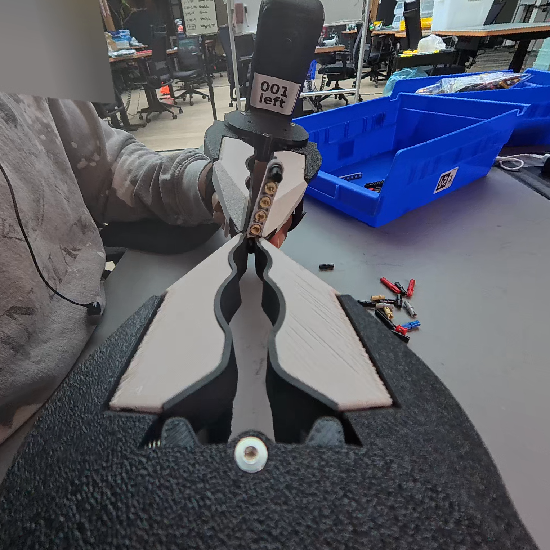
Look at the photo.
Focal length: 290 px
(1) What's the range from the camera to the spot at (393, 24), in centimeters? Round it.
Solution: 439 centimeters
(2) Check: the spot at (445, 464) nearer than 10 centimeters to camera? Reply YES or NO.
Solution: YES
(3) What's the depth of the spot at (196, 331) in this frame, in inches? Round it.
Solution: 3 inches
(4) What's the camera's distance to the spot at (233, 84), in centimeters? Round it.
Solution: 291 centimeters
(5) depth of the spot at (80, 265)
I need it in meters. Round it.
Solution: 0.29 meters
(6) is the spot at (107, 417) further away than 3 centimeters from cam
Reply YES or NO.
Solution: YES
